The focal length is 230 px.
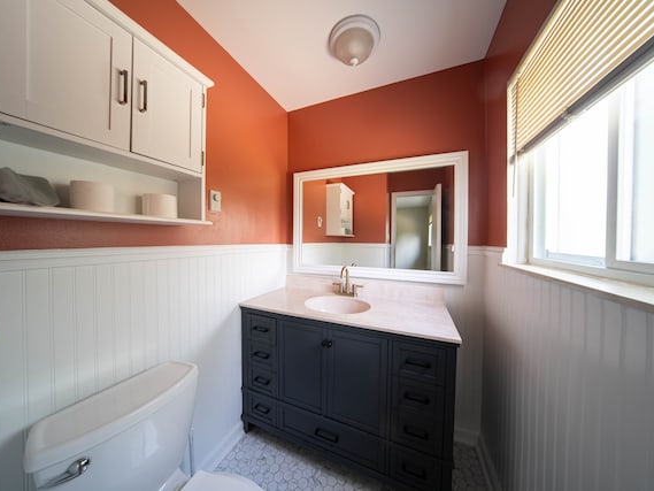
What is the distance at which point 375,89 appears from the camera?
5.74 ft

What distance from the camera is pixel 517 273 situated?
1029 millimetres

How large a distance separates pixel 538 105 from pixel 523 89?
0.72 ft

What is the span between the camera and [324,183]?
6.42 ft

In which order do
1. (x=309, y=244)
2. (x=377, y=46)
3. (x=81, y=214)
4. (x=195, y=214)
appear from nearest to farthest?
1. (x=81, y=214)
2. (x=195, y=214)
3. (x=377, y=46)
4. (x=309, y=244)

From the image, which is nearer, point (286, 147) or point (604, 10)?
point (604, 10)

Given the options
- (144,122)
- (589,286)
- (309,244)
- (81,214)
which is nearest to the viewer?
(589,286)

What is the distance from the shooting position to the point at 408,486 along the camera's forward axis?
1.09 meters

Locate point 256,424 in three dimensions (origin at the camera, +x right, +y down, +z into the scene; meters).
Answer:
(-0.46, 1.17, 1.48)

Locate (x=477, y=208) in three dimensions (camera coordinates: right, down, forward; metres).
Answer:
(0.98, -0.24, 1.50)

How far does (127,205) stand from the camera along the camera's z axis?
973 millimetres

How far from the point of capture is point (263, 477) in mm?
1256

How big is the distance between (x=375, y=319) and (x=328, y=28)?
1662 millimetres

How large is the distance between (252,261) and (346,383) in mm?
1001

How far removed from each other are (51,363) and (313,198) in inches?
66.7

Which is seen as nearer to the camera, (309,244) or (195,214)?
(195,214)

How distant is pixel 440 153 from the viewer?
5.17ft

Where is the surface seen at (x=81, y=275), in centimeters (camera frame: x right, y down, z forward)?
(-91, 11, 83)

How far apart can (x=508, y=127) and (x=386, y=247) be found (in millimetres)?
959

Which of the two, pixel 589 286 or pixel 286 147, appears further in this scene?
pixel 286 147

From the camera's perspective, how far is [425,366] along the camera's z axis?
1076 mm

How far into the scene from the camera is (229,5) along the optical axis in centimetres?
117

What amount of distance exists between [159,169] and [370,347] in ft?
4.27
